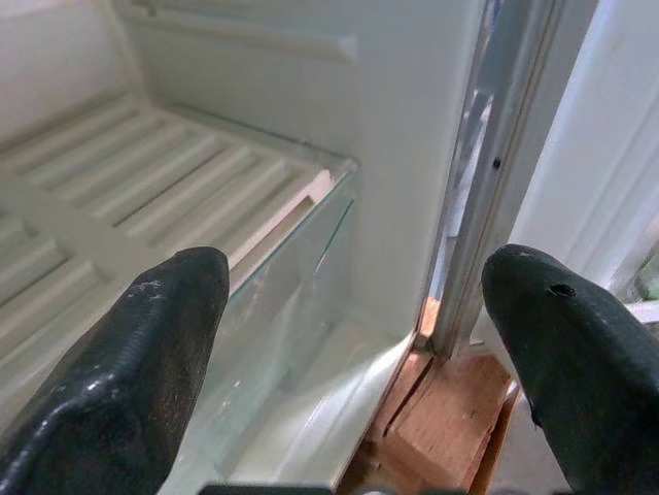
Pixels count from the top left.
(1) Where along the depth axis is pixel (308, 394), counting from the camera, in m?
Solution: ~0.452 m
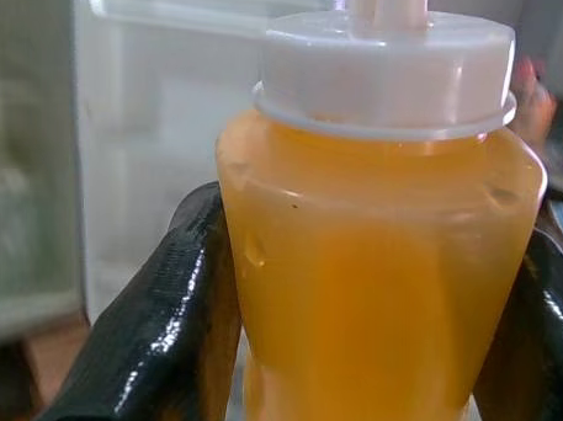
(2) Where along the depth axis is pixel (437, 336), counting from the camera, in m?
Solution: ~0.066 m
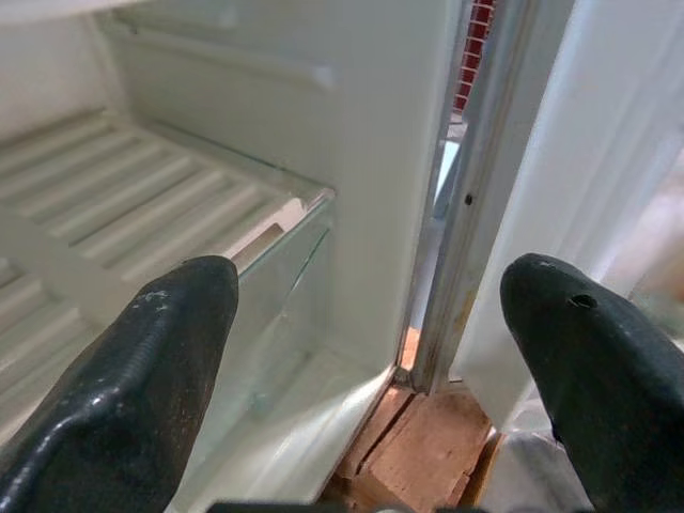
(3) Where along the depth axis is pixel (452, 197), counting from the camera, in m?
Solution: ~0.329 m
